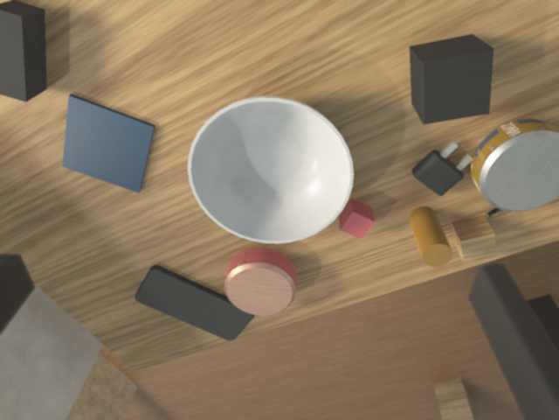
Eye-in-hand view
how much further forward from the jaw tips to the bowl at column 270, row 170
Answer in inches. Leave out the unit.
12.3
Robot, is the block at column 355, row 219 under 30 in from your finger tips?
Yes.
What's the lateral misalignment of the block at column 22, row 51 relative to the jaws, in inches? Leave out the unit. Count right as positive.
-8.6
